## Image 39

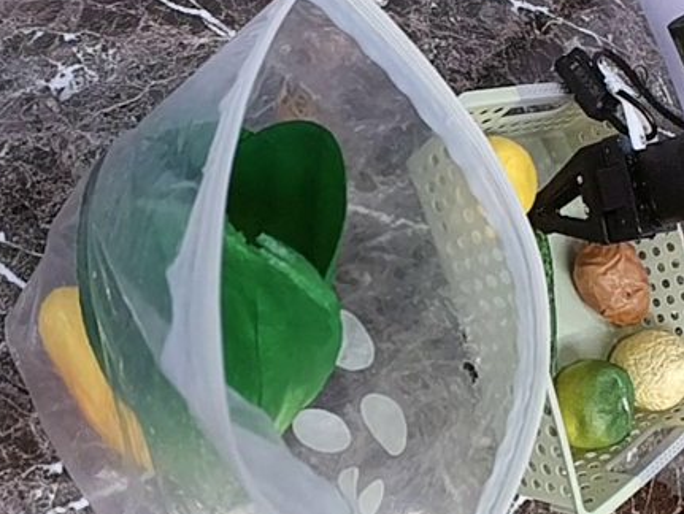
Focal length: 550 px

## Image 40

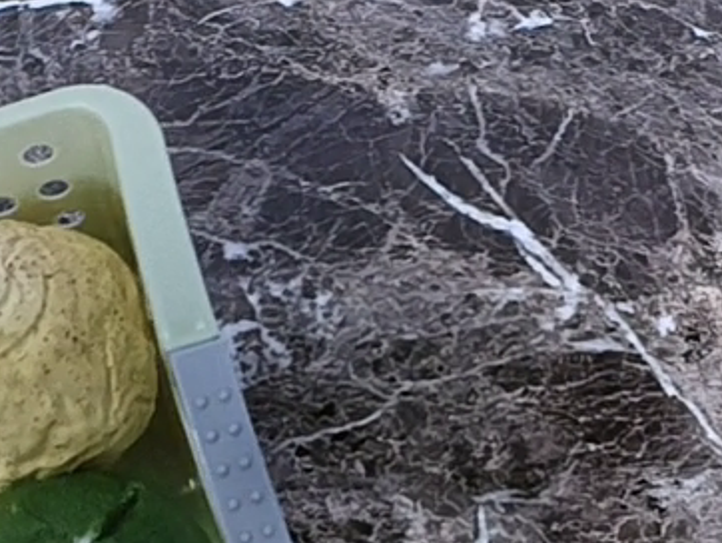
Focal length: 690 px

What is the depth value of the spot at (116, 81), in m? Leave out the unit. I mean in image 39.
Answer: 0.326
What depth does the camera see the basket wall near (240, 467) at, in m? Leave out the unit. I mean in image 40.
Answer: 0.117
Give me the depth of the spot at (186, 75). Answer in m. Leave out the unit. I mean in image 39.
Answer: 0.346
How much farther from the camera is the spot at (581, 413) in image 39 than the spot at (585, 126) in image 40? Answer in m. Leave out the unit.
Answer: 0.108
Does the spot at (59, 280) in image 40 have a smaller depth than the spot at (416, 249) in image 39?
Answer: Yes.
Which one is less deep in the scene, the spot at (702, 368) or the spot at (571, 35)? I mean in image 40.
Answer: spot at (702, 368)
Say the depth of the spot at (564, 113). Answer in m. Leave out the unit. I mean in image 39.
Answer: 0.409
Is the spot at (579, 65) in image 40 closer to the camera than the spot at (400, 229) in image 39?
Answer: Yes.
